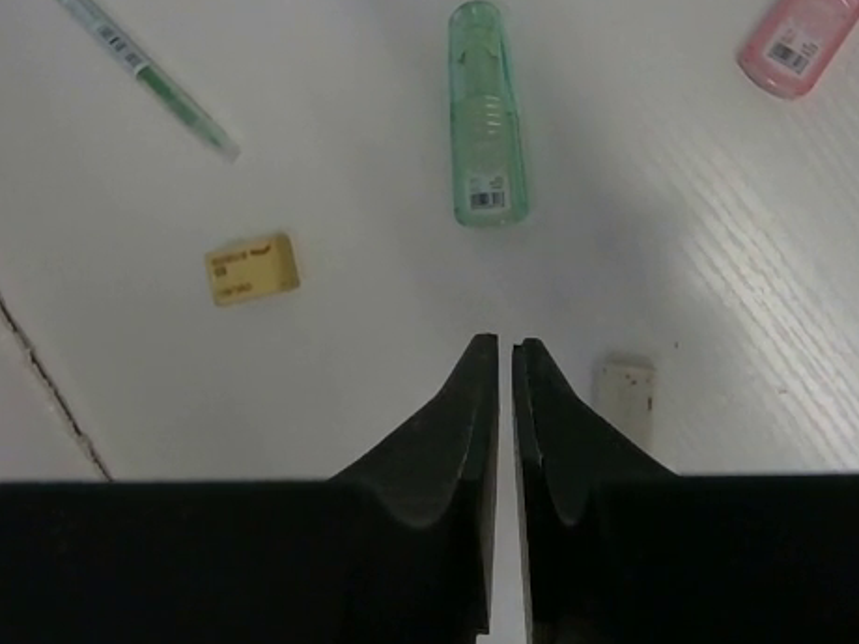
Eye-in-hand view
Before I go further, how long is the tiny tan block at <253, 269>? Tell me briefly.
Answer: About 34 mm, I think.
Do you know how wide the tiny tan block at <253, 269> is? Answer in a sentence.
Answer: I'd put it at 23 mm.
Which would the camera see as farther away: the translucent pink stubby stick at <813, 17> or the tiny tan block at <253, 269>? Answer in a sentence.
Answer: My answer is the tiny tan block.
